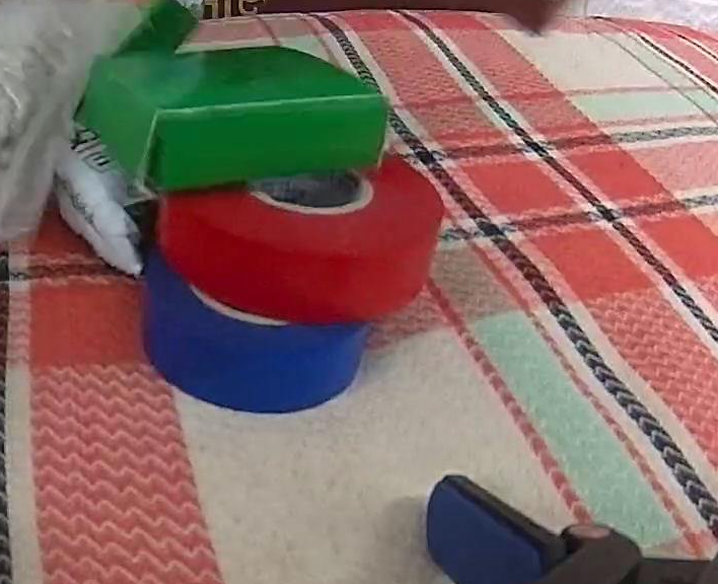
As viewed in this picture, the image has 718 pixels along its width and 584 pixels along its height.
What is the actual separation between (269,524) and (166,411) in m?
0.04

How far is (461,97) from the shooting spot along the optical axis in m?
0.30

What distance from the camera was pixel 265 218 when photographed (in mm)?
157

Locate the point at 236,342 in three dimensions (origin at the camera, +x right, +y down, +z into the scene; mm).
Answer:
(-25, 10, 151)

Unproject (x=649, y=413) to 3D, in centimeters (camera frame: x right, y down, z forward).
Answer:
(7.1, 2.8, 17.0)

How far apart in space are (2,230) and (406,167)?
108mm

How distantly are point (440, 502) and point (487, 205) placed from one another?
128mm

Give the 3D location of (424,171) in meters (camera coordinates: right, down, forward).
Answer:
(0.023, -0.040, 0.251)

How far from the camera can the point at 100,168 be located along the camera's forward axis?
0.19m

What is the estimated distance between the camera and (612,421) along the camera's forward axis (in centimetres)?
16.6

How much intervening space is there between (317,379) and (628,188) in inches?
6.15

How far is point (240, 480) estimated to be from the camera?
0.460 feet

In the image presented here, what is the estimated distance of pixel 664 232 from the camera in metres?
0.24

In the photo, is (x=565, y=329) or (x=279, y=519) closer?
(x=279, y=519)

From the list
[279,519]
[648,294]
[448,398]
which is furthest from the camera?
[648,294]

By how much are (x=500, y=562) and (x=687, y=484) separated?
0.07 m

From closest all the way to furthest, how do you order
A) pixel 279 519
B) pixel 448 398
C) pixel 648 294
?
1. pixel 279 519
2. pixel 448 398
3. pixel 648 294

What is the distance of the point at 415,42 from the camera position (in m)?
0.34

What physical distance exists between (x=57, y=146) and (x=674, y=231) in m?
0.20

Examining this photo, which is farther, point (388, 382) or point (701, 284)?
point (701, 284)

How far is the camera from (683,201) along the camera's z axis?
0.26 metres

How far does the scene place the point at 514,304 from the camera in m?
0.20

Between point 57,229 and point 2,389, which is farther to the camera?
point 57,229
